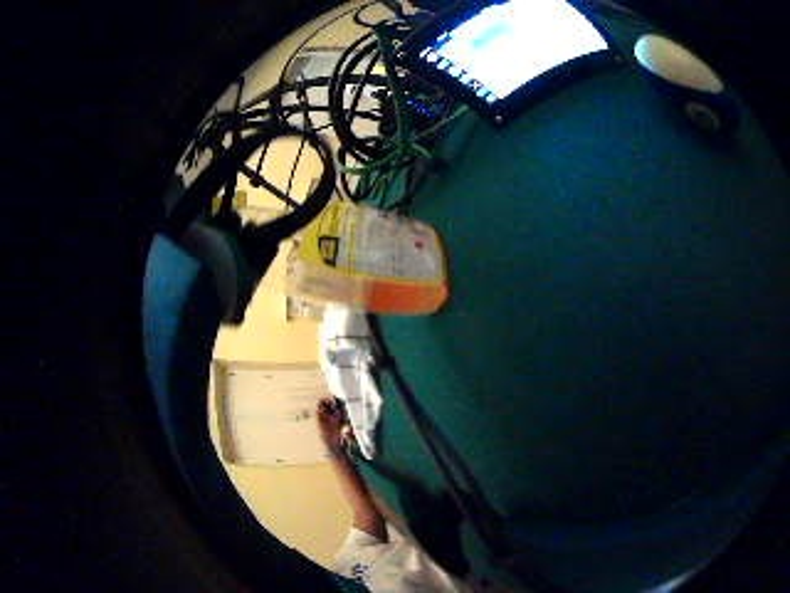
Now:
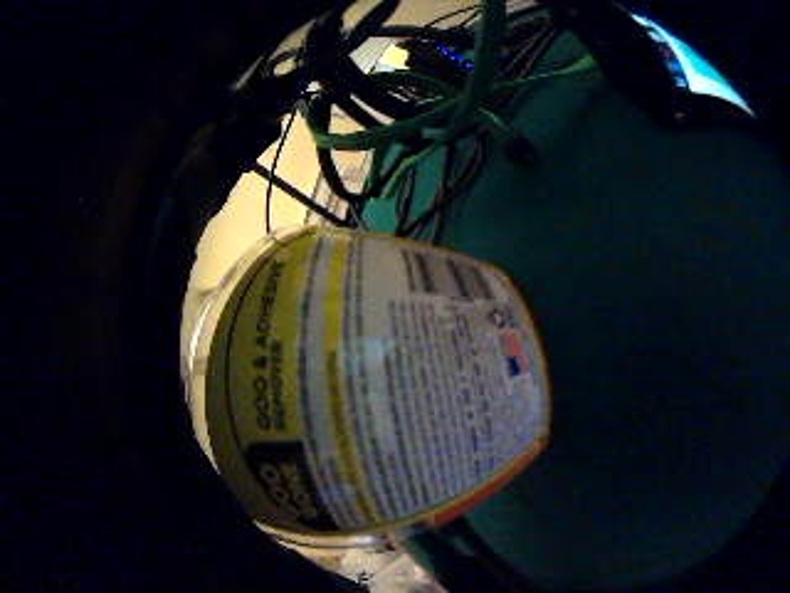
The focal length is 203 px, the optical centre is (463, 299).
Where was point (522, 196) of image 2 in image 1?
[434, 185]
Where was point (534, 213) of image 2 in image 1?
[437, 192]
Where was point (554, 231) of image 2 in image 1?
[444, 196]
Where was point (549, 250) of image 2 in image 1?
[442, 206]
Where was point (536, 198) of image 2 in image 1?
[439, 184]
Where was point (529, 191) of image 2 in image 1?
[437, 182]
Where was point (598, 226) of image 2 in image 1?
[459, 186]
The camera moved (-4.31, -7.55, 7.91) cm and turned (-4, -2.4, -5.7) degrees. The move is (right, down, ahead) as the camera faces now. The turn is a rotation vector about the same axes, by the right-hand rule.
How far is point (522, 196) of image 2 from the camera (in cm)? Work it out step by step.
Match in image 1: (434, 185)
Lens distortion: too large to triangulate
Estimated depth ≈ 10.2 cm
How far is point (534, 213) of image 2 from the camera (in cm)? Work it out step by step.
Match in image 1: (437, 192)
Lens distortion: too large to triangulate
Estimated depth ≈ 9.4 cm
